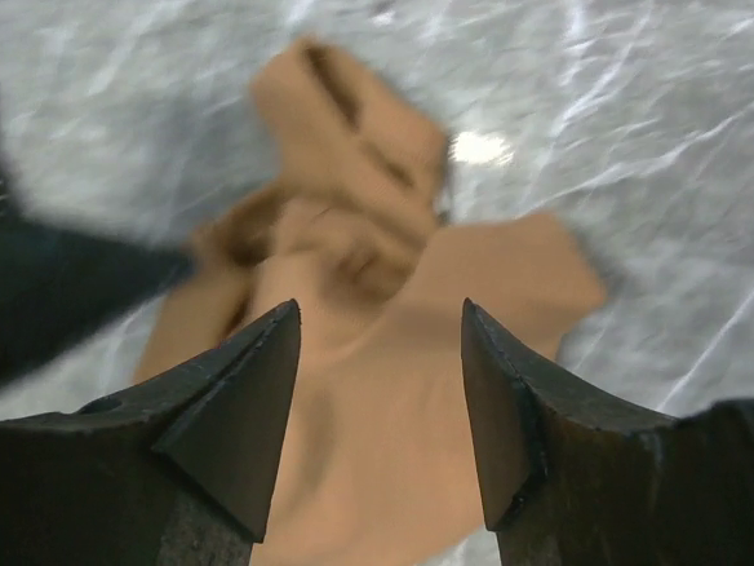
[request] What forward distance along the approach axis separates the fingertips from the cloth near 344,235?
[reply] 7.1 centimeters
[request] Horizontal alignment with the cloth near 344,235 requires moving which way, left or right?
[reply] Left
